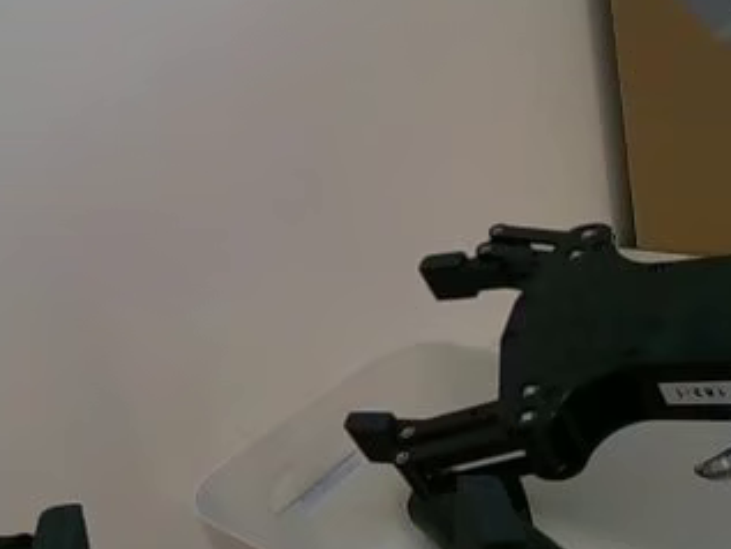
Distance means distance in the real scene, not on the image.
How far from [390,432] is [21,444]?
0.860 ft

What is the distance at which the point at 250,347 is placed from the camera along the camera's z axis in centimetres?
59.4

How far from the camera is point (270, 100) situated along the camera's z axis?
22.88 inches

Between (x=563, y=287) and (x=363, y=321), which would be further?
(x=363, y=321)

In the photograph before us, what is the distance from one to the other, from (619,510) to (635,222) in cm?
42.9

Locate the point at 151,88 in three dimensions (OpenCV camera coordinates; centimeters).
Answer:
(-12.4, -10.7, 51.1)

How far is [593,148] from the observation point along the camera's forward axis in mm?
889

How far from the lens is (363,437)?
0.308 meters

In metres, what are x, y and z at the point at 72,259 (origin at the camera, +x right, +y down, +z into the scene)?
(-0.161, -0.008, 0.486)

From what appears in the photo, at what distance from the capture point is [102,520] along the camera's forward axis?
1.710ft

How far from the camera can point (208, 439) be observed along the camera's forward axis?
577mm

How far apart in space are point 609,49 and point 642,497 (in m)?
0.509

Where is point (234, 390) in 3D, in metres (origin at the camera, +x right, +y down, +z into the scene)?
(-0.086, 0.075, 0.588)

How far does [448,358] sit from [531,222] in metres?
0.288

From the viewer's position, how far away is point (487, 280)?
356 mm

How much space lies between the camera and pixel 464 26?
0.721m

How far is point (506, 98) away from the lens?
2.534ft

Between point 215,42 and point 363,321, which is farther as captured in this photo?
point 363,321

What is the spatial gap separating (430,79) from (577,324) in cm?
43.8

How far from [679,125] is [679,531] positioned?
0.427 meters

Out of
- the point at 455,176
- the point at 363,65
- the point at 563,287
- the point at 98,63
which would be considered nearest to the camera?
the point at 563,287

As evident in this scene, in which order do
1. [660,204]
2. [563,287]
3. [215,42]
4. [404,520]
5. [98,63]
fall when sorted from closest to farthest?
[563,287] < [98,63] < [215,42] < [404,520] < [660,204]
